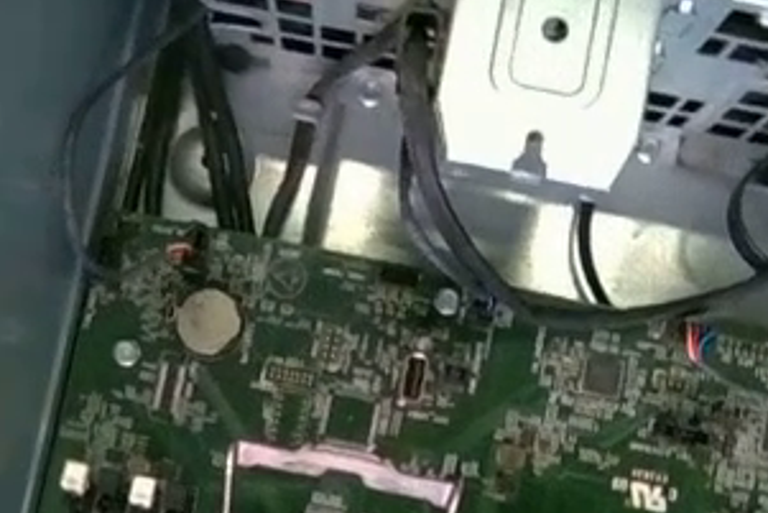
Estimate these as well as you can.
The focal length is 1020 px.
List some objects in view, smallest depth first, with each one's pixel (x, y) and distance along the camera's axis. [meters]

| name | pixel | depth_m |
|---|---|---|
| black cable | [70, 146] | 0.278 |
| black cable | [378, 47] | 0.305 |
| black cable | [225, 162] | 0.331 |
| black cable | [149, 172] | 0.334 |

